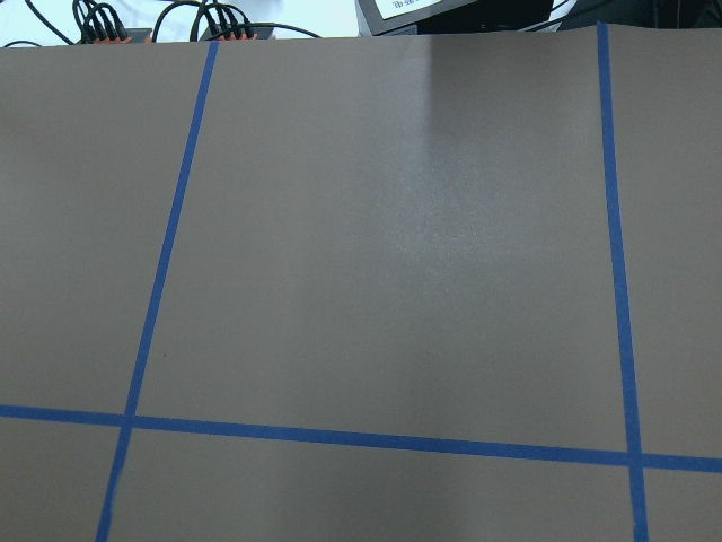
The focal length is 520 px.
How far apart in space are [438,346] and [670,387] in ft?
0.584

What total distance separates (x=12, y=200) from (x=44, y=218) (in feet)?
0.151

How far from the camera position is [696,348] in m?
0.404

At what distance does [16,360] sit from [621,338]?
520mm

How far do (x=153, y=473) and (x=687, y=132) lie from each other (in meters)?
0.545

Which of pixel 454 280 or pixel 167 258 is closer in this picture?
pixel 454 280

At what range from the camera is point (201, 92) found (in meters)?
0.546

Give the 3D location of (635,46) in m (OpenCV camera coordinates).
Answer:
(0.266, -0.216, 0.504)

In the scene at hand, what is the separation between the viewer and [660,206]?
0.446 m

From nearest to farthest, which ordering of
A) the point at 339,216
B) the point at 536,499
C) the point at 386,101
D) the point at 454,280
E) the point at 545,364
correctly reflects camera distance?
the point at 536,499, the point at 545,364, the point at 454,280, the point at 339,216, the point at 386,101

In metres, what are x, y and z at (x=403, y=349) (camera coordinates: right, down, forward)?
(0.035, 0.066, 0.430)

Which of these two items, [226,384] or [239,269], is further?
[239,269]

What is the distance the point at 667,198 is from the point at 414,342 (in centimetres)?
25.2

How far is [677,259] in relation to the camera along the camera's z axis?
0.429 m

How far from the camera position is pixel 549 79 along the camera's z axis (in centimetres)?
50.2

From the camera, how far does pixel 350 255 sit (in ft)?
1.522

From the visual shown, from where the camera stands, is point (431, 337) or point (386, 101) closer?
point (431, 337)

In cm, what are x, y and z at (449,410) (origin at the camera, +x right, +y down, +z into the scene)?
(6.9, 11.1, 41.0)

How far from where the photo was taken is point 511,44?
1.710 feet

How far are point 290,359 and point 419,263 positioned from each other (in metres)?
0.138

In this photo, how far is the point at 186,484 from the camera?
0.413 m

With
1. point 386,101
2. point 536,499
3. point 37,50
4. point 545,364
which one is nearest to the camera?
point 536,499

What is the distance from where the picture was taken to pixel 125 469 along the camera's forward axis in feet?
1.388
